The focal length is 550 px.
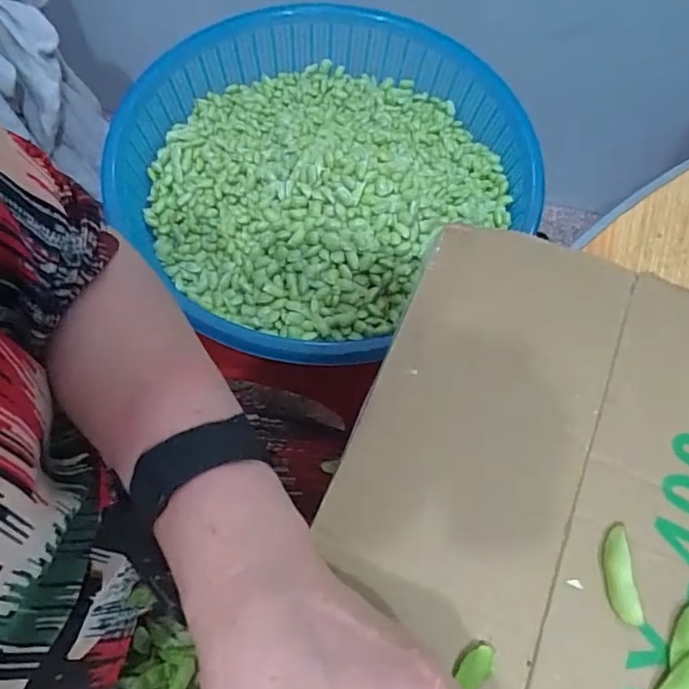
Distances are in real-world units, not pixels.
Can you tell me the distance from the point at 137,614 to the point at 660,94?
119.8 centimetres

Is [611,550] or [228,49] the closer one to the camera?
[611,550]

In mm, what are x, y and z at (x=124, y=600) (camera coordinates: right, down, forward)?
(-160, 186, 400)

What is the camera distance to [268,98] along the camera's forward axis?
0.605 m

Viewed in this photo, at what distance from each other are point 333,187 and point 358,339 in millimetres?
128

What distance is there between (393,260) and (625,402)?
0.728ft

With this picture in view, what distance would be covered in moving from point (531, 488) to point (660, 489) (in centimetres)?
6.7

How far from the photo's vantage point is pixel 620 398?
298mm

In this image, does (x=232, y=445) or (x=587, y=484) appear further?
(x=587, y=484)

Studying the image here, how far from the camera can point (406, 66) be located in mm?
646

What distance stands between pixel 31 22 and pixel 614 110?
1.031 meters

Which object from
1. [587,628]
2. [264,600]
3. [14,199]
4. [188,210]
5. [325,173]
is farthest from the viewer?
[188,210]

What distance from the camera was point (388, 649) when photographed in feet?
0.631

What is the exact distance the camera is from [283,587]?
0.679 ft

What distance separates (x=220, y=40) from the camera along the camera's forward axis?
57.4 centimetres

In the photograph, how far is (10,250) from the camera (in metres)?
0.232

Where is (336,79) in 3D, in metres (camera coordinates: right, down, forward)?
(-0.009, -0.301, 0.627)

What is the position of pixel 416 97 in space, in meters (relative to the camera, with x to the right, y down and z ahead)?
(0.081, -0.277, 0.620)

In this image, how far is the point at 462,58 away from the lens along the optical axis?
567mm

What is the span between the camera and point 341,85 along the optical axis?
623mm

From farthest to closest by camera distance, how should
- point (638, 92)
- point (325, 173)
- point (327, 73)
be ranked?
point (638, 92), point (327, 73), point (325, 173)

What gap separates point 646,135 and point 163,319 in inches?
47.09
